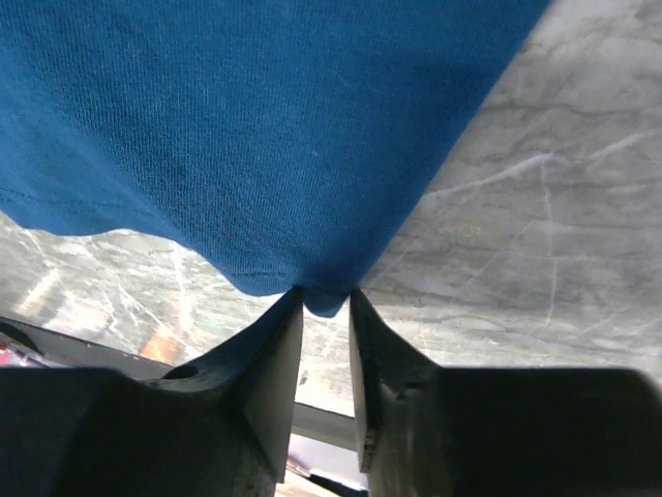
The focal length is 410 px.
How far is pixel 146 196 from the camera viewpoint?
0.385ft

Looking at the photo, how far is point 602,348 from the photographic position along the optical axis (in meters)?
0.13

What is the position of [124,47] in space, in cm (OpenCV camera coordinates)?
(-4.4, -4.1, 8.2)

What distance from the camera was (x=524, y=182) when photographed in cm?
8.7

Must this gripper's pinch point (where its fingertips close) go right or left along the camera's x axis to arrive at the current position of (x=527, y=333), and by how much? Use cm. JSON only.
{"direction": "right", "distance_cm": 6.9}

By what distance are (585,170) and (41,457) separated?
9.3 centimetres

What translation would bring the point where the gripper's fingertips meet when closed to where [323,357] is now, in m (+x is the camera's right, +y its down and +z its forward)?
(-0.003, 0.041, 0.066)

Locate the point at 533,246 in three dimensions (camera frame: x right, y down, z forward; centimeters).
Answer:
(4.9, 0.0, 10.3)

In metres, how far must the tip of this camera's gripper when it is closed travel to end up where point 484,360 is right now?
0.07

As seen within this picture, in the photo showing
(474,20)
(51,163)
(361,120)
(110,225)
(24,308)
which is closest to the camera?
(474,20)

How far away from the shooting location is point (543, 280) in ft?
0.37

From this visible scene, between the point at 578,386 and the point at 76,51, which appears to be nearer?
the point at 578,386

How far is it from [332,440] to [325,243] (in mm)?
323

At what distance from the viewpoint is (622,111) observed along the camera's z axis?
6.9 centimetres

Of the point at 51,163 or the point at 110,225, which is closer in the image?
the point at 51,163

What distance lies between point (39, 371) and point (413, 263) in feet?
0.33

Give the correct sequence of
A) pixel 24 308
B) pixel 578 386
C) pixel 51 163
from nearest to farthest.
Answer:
pixel 578 386, pixel 51 163, pixel 24 308

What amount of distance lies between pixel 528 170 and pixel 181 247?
127mm

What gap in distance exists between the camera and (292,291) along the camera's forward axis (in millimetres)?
141

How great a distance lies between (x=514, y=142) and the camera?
80 mm

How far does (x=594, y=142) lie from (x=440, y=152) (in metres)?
0.03

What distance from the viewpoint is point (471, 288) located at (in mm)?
126

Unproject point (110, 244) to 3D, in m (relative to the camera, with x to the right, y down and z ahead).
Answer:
(-0.100, -0.001, 0.176)

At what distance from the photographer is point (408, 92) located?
0.07 meters

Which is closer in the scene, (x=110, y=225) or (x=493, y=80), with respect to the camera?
(x=493, y=80)

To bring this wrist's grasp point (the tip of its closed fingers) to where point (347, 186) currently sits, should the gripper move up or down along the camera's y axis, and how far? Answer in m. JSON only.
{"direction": "up", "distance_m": 0.033}

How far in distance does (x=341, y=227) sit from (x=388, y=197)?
0.056 ft
